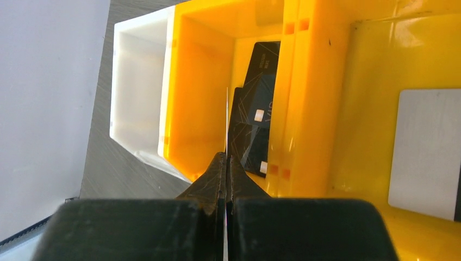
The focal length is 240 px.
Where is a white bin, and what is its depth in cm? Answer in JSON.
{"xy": [136, 109], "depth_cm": 31.0}
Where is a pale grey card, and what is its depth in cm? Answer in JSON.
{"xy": [427, 152], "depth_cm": 15.7}
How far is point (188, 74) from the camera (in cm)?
21.8
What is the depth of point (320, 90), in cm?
15.2
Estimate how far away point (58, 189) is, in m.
0.617
